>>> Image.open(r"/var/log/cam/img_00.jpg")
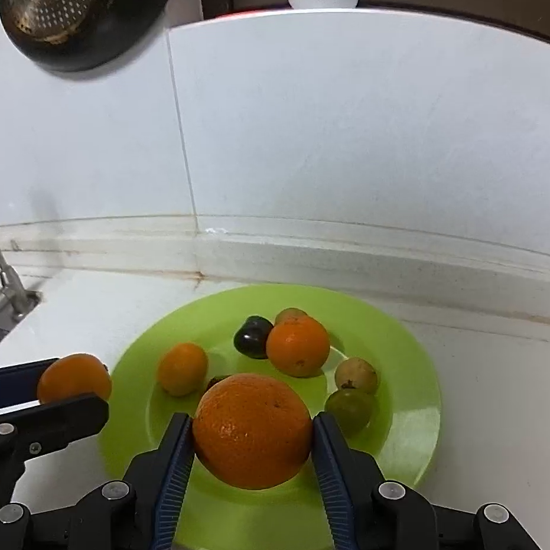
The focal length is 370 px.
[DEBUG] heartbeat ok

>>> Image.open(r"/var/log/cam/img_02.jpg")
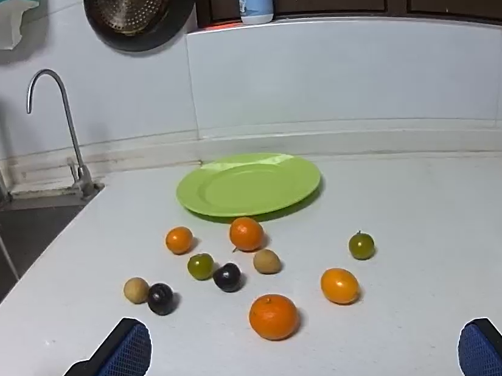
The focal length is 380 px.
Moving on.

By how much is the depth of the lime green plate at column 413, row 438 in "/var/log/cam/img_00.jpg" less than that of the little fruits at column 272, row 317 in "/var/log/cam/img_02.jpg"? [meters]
0.11 meters
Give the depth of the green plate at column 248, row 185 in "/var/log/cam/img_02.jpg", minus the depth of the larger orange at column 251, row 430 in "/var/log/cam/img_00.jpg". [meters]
0.47 meters
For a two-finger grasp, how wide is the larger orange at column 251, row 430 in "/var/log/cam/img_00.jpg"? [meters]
about 0.04 meters
